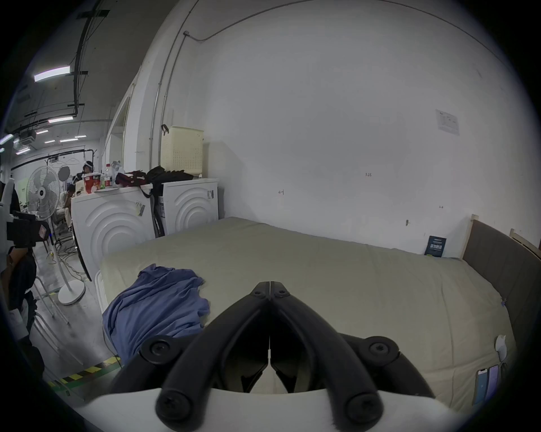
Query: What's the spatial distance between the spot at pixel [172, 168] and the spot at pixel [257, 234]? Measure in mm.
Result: 962 millimeters or so.
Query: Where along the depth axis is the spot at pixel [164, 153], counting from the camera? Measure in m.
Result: It's roughly 1.199 meters from the lens.
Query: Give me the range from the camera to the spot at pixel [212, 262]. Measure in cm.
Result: It's about 66.7 centimeters away.
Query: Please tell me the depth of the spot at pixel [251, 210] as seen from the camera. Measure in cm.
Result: 144.9 centimeters from the camera.
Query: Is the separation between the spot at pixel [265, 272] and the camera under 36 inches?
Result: yes
